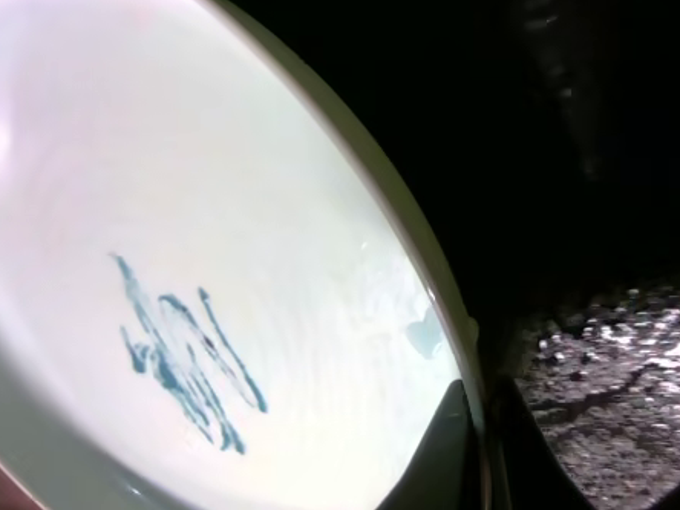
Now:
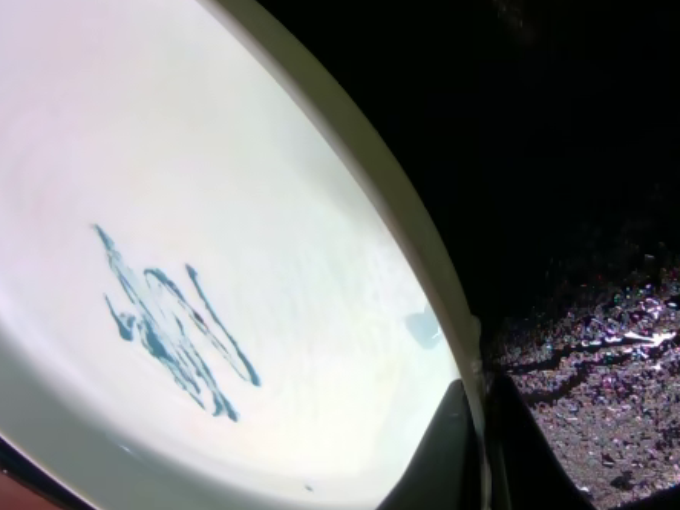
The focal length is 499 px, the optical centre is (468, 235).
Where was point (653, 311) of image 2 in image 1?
moved
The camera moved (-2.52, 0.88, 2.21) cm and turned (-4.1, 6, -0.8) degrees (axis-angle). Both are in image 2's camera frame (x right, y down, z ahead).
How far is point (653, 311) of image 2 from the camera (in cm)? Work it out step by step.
Same point in image 1: it moved, so can't triangulate
Depth ≈ 9.3 cm
